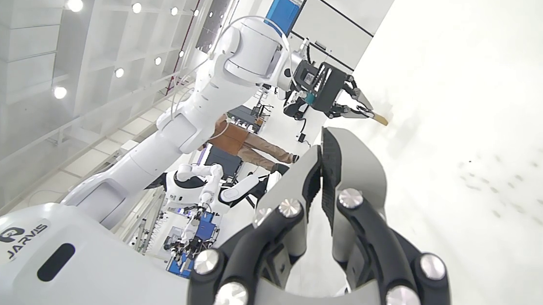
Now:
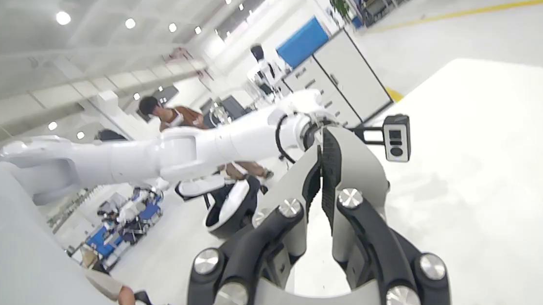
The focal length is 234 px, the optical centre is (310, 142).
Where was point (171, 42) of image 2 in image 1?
[163, 75]
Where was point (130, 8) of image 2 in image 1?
[113, 59]
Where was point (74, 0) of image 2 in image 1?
[62, 72]
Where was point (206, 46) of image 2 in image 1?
[194, 65]
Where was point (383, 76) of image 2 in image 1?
[368, 23]
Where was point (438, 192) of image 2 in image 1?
[418, 95]
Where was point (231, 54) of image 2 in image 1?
hidden
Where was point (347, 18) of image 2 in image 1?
out of view
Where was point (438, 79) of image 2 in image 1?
out of view
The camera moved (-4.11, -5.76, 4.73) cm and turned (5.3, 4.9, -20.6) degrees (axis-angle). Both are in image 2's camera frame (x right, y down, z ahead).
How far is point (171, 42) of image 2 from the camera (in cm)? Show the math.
In image 1: (163, 75)
Lens distortion: too large to triangulate
Estimated depth ≈ 593.9 cm
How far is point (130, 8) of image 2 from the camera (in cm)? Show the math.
In image 1: (113, 59)
Lens distortion: too large to triangulate
Estimated depth ≈ 407.1 cm
